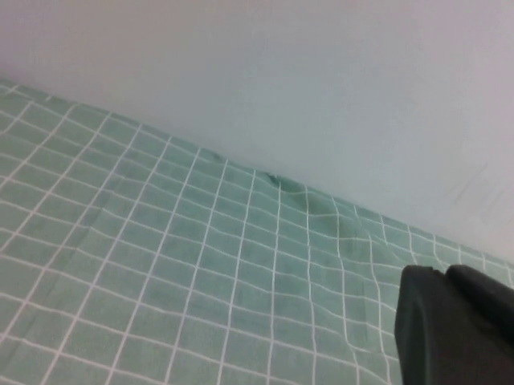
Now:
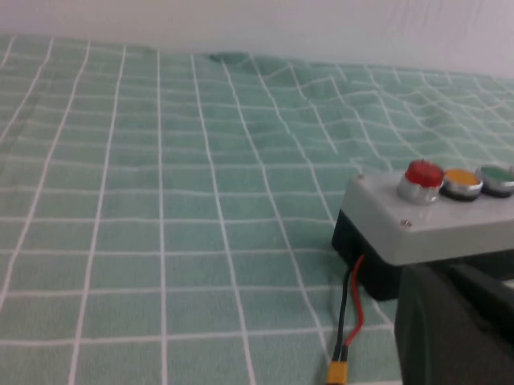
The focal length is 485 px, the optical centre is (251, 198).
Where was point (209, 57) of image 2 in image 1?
[269, 177]
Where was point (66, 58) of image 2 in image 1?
[145, 150]
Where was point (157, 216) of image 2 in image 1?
[162, 379]
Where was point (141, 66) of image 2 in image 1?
[206, 176]
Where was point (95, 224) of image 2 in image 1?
[110, 372]
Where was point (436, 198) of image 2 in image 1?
out of view
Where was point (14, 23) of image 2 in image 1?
[111, 104]
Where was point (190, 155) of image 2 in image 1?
[214, 305]
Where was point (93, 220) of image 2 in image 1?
[109, 369]
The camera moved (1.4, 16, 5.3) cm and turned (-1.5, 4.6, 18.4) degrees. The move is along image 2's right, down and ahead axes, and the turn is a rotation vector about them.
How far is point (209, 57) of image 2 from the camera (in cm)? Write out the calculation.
Same point in image 1: (269, 177)
Lens distortion: small
Without the rotation = (269, 177) rotated by (1.5, -4.6, -18.4) degrees = (221, 166)
Shift in y = 166 - 57 = 109 px
Pixels from centre = 166 - 198 = -32 px
Depth = (focal length * move down - pixels from centre * move ahead) / shift = (485 * 16 - (-32) * 5.3) / 109 = (7760 - (-169.6)) / 109 = 7929.6 / 109 = 72.7 cm
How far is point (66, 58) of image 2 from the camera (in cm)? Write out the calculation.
Same point in image 1: (145, 150)
Lens distortion: small
Without the rotation = (145, 150) rotated by (1.5, -4.6, -18.4) degrees = (92, 179)
Shift in y = 179 - 58 = 121 px
Pixels from centre = 179 - 198 = -19 px
Depth = (focal length * move down - pixels from centre * move ahead) / shift = (485 * 16 - (-19) * 5.3) / 121 = (7760 - (-100.7)) / 121 = 7860.7 / 121 = 65.0 cm
